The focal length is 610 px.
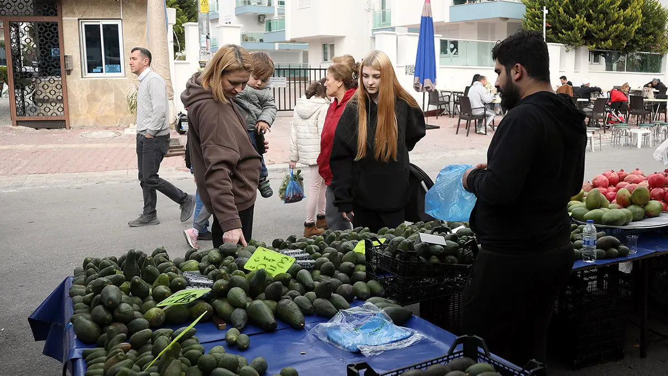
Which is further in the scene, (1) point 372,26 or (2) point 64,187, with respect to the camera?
(1) point 372,26

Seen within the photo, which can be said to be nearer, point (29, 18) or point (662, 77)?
point (29, 18)

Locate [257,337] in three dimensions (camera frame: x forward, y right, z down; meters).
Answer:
(2.84, -0.36, 0.70)

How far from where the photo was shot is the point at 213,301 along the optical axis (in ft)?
10.0

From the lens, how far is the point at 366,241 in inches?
137

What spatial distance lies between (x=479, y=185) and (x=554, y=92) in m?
0.53

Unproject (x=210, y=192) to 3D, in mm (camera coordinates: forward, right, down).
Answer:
(3842, -778, 28)

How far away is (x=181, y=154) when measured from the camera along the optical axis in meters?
13.7

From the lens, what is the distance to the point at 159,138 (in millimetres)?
7762

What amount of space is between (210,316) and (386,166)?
1989mm

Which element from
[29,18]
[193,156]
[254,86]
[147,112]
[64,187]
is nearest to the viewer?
[193,156]

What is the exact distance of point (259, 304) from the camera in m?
2.94

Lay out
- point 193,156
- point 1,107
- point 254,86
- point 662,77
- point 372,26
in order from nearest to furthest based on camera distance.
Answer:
1. point 193,156
2. point 254,86
3. point 1,107
4. point 662,77
5. point 372,26

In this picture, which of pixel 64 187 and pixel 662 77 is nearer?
pixel 64 187

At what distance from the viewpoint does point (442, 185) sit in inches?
139

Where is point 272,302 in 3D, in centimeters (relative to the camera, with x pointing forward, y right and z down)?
(306, -31, 58)

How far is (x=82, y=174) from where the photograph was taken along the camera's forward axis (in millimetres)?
11422

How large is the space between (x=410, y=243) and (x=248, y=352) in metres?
1.08

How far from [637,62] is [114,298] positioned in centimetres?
3401

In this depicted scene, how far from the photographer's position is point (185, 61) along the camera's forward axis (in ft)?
60.8

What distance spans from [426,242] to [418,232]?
28.1 inches

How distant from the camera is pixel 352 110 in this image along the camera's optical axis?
454cm

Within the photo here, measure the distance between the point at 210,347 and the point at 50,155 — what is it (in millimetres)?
11874
